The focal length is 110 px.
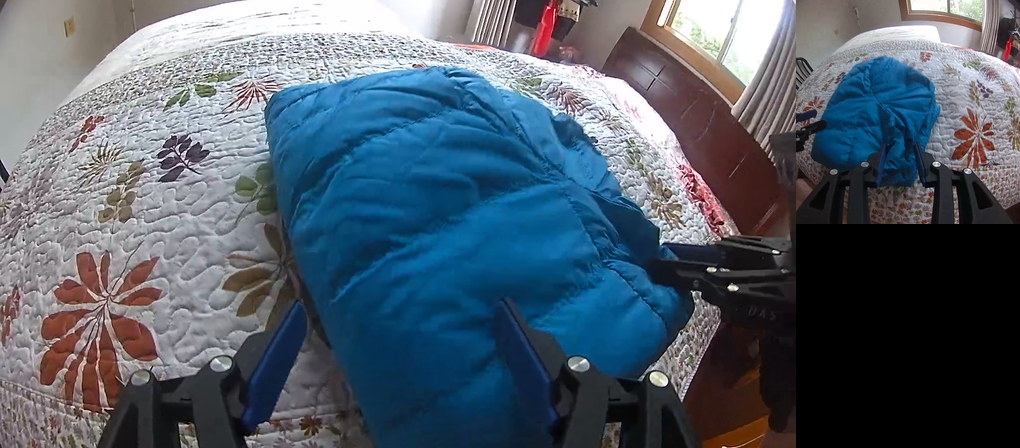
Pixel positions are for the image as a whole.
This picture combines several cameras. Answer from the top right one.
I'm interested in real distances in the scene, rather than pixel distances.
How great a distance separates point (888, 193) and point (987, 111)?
362mm

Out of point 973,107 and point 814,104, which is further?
point 814,104

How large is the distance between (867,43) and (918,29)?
0.51 m

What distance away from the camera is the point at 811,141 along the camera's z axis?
0.22 meters

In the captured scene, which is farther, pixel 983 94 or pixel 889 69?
pixel 983 94

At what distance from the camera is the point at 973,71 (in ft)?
1.26

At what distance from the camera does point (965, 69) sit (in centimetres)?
37.8

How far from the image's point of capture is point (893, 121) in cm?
14.2

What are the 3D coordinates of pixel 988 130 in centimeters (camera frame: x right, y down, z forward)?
(24.9, 5.2, 25.3)

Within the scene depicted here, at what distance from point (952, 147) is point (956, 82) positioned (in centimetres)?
20.0

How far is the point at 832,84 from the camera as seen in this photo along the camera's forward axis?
0.38 metres

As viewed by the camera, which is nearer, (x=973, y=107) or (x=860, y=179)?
(x=860, y=179)

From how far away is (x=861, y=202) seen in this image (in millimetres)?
36

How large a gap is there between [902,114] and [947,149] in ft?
0.43

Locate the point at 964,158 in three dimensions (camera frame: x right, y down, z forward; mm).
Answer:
(130, 101, 198)

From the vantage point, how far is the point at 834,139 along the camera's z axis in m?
0.13

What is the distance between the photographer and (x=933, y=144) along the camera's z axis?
21.3 cm
